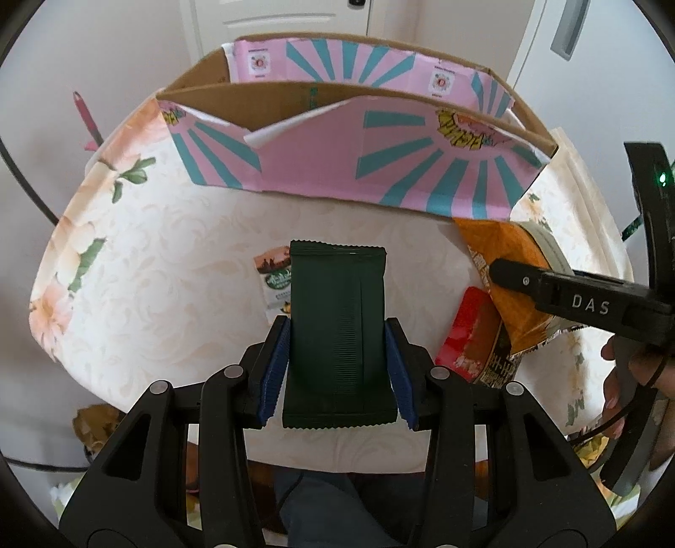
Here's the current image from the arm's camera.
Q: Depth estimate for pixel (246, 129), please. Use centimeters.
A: Around 15.3 cm
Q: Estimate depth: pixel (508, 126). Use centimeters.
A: Around 13.0 cm
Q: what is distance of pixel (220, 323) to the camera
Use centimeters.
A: Around 16.0 cm
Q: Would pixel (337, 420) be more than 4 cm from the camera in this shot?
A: Yep
